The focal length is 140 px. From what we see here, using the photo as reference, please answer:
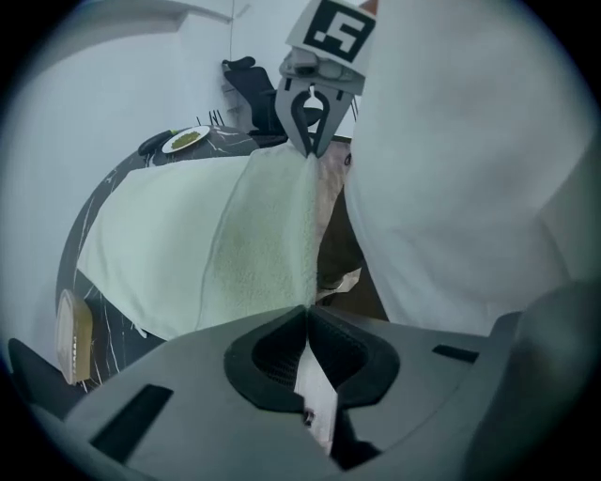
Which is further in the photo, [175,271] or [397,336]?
[175,271]

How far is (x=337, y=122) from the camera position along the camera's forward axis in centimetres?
15.3

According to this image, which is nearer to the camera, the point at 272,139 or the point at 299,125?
the point at 299,125

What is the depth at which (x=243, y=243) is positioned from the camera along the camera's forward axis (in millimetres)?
151

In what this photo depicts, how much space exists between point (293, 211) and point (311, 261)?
0.06 metres

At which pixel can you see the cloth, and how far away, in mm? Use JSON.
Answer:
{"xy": [189, 236], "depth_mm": 163}

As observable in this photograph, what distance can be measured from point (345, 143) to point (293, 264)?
214.9 cm

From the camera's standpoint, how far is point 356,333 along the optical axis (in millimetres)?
63

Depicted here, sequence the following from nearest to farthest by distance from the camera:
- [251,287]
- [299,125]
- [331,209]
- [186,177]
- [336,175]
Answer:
[251,287] → [299,125] → [186,177] → [331,209] → [336,175]

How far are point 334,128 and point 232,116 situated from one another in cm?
168.7

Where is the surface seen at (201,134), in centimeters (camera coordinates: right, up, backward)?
(-29.7, 30.4, -30.3)

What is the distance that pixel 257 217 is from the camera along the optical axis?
16.0 centimetres

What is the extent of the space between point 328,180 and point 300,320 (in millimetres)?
1345

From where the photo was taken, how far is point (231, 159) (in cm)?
22.8

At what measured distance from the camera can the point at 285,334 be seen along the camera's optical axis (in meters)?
0.08

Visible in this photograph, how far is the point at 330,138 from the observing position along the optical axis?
0.553ft

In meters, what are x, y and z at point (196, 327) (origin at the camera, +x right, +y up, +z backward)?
(-0.122, -0.101, -0.124)

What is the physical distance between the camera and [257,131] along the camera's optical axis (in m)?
1.35
